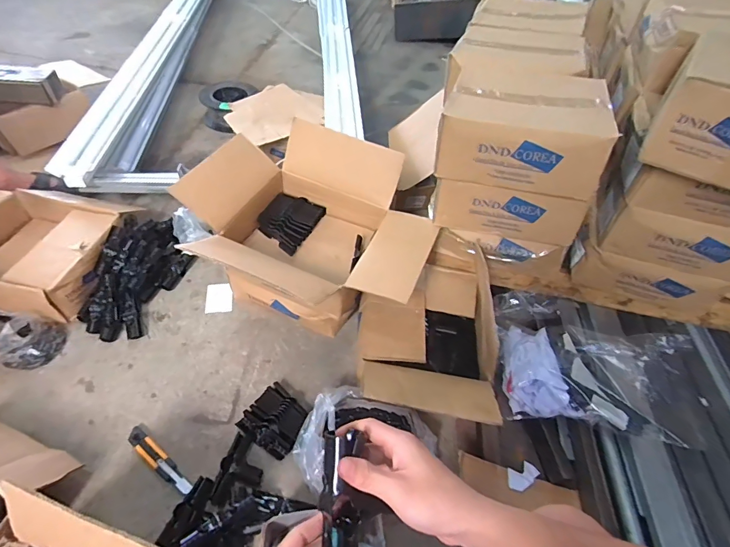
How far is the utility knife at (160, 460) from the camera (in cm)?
82.7
